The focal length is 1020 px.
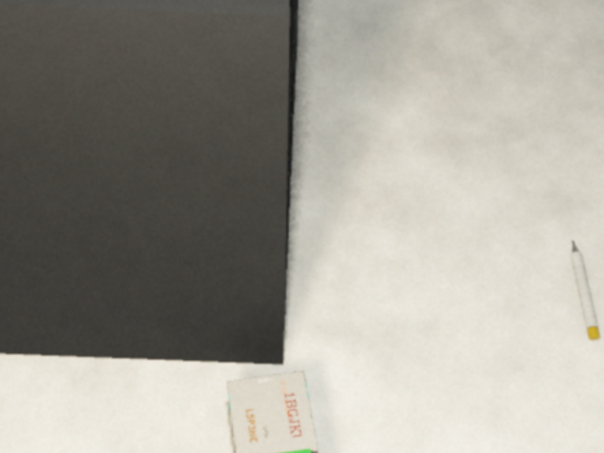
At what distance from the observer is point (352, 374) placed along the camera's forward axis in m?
0.866

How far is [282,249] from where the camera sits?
27.81 inches

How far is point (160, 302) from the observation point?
0.779 meters

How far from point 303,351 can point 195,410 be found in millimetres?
105

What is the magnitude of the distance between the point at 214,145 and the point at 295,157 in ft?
1.249

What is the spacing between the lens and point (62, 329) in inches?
32.44

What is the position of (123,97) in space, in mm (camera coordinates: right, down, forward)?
(-100, -72, 573)

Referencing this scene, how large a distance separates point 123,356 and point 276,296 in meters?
0.176

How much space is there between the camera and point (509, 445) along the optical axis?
83.5cm

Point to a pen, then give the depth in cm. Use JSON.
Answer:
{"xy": [584, 294], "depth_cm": 90.2}

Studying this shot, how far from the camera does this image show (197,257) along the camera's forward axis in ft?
2.360

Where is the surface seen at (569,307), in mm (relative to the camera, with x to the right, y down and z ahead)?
(237, 72, 905)

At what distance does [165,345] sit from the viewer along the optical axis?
0.844 metres

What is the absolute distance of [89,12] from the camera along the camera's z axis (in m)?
0.518
